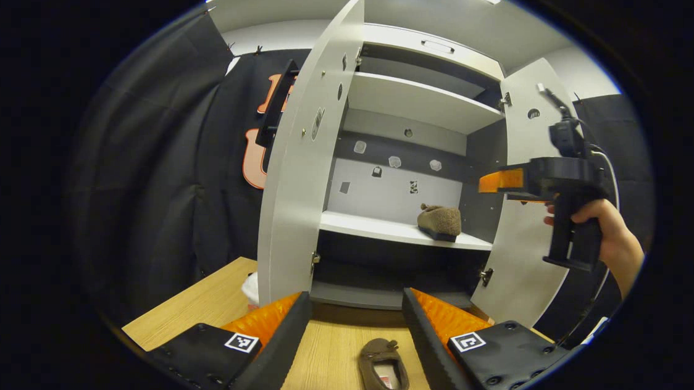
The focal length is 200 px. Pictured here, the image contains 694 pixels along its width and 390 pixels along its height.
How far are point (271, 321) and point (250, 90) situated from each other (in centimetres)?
112.8

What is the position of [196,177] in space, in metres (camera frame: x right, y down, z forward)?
(-0.709, -0.105, 0.732)

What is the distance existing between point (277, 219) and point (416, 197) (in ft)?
2.137

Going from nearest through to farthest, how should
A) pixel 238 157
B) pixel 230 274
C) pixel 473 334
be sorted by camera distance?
1. pixel 473 334
2. pixel 230 274
3. pixel 238 157

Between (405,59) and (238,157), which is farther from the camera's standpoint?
(238,157)

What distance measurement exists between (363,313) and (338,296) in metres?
0.175

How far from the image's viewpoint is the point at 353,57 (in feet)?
1.237

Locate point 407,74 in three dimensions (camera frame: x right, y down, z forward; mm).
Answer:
(226, -533, 607)

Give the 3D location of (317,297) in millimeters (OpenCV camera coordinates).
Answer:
(-72, 267, 398)

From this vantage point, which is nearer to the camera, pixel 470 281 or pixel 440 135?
pixel 470 281

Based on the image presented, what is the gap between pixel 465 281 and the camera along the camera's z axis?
48.9 centimetres

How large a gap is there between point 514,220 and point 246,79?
1332 millimetres

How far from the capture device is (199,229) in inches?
29.61

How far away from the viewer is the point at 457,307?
38.2cm

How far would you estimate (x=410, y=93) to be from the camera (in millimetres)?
512

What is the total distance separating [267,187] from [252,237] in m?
0.876

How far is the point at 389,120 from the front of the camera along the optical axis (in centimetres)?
70.9

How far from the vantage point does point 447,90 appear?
626mm

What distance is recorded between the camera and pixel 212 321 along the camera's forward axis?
300mm

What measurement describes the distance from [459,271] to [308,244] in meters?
0.530

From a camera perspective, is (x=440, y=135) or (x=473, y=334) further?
(x=440, y=135)

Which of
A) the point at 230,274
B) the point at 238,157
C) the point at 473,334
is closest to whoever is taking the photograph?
the point at 473,334

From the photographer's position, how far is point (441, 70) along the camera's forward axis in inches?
20.04
